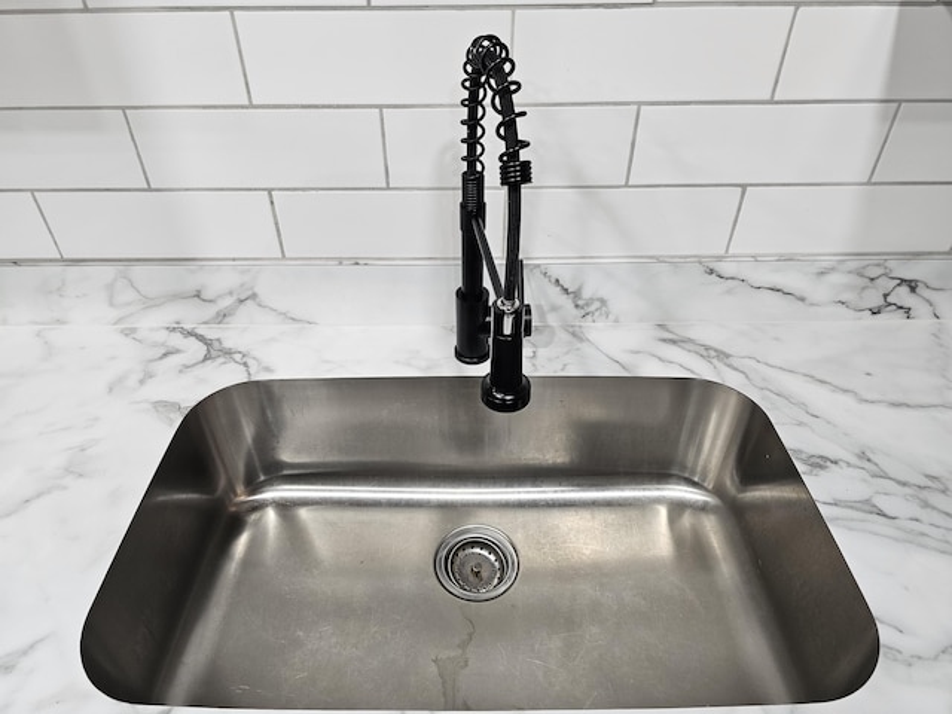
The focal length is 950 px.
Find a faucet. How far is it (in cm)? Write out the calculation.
Pixel: (476, 252)
Edges: (488, 34), (497, 409)
Size in pixels = sqrt((497 - 488)^2 + (409 - 34)^2) = 375 px
Physical size: about 38.5 cm
Distance = focal length * physical size / size in pixels = 950 * 38.5 / 375 = 97.5 cm
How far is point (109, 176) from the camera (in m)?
1.16
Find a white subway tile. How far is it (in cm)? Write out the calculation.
Pixel: (649, 52)
Edges: (515, 58), (783, 46)
Size in pixels = sqrt((783 - 515)^2 + (58 - 46)^2) = 268 px
Physical size: about 30.5 cm
Distance = focal length * physical size / size in pixels = 950 * 30.5 / 268 = 108.1 cm
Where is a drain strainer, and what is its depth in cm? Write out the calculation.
Pixel: (476, 563)
Edges: (436, 561), (518, 564)
Size in pixels = sqrt((518 - 436)^2 + (564 - 561)^2) = 82 px
Physical size: about 10.2 cm
Distance = focal length * physical size / size in pixels = 950 * 10.2 / 82 = 118.2 cm
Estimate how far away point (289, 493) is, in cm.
125.7
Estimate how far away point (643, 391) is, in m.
1.22
